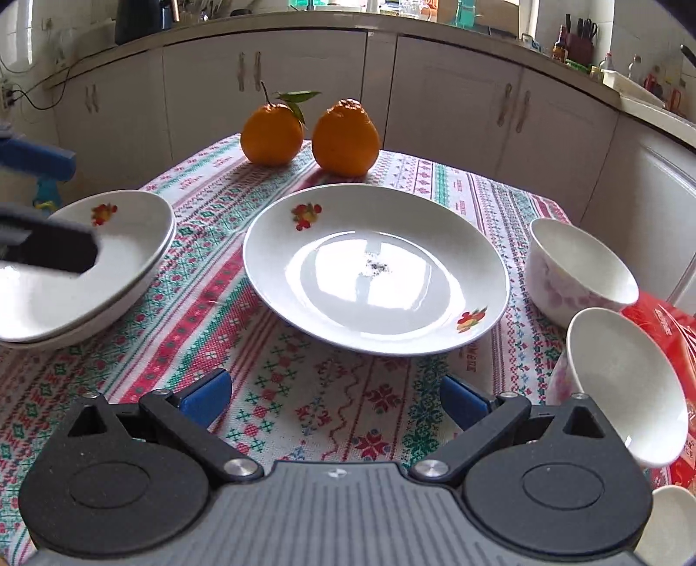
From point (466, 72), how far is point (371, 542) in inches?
40.75

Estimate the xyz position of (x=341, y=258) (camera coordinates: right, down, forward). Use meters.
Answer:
(0.003, -0.031, 0.245)

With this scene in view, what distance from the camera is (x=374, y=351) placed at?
5.87 inches

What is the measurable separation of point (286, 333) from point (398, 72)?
918mm

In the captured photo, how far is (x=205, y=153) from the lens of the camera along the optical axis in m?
0.413

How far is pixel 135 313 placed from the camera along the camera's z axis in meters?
0.191

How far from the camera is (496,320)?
167 mm

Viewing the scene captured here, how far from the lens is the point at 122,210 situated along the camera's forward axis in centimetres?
24.3

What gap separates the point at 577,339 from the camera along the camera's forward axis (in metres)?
0.151

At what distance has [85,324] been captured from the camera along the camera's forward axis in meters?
0.138

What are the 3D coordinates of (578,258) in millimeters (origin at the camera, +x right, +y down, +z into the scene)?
(219, -37, 234)

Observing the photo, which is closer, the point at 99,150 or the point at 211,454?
the point at 211,454

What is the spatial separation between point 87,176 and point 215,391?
1.836 meters

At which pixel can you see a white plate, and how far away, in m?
[376,270], 0.238 m

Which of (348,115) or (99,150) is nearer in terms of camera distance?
(348,115)

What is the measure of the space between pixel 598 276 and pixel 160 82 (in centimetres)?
136.6

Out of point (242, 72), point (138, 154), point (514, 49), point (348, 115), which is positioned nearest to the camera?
point (348, 115)

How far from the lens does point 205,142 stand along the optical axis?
1042mm

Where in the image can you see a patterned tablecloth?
[278,392]
